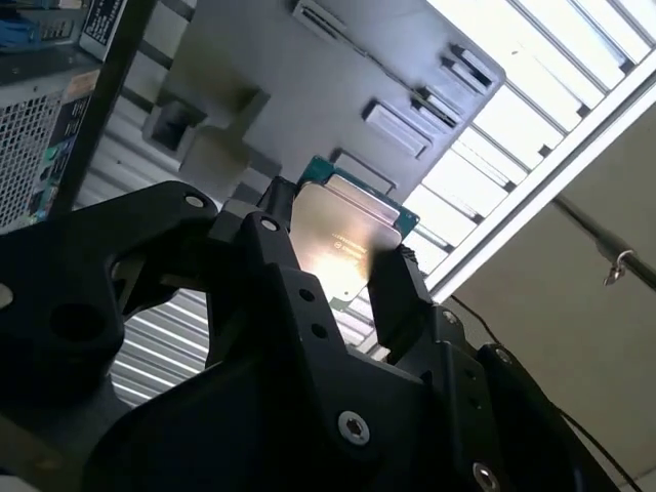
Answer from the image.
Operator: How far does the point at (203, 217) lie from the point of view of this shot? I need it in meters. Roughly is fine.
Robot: about 0.10 m
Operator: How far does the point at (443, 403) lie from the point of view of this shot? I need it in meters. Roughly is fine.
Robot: about 0.08 m
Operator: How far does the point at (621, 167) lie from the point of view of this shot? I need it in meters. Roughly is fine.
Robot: about 1.24 m
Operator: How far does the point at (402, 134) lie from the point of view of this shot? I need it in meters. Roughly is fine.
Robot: about 0.32 m
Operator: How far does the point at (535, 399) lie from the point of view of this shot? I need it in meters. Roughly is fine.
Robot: about 0.10 m
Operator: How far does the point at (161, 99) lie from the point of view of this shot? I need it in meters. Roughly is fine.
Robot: about 0.32 m
